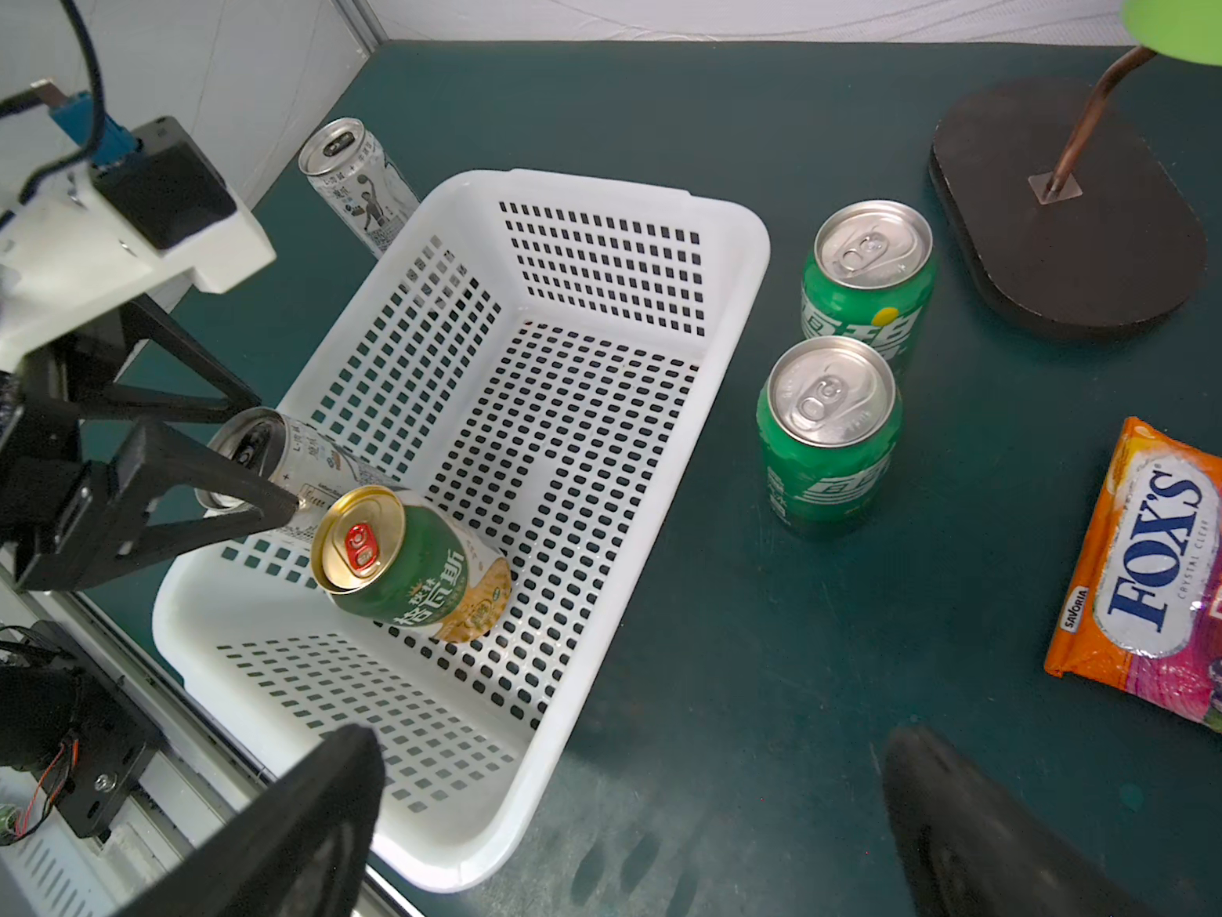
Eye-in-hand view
Query: With view-space z negative in front of the camera, would the gold-topped can at <399, 566> or the silver-white printed can at <348, 168> have a z of smaller magnitude? Answer the gold-topped can at <399, 566> or the silver-white printed can at <348, 168>.
Result: The gold-topped can
Query: After flipping this image so top swaps with bottom, is the green can at <828, 403> on the right or left?
Result: Right
Query: Which of the green can at <828, 403> or the silver-white printed can at <348, 168> survives longer if the picture is cropped downward from its top?
Result: The green can
Query: Viewing this photo the right way up, on which side of the green can at <828, 403> does the gold-topped can at <399, 566> appear: left or right?
Result: Left
Query: Is a left pan the correct fix for the gold-topped can at <399, 566> being off-centre?
Result: Yes
Query: Would the green can at <828, 403> need a longer hook than the silver-white printed can at <348, 168> to pull it in to the camera?
Result: No
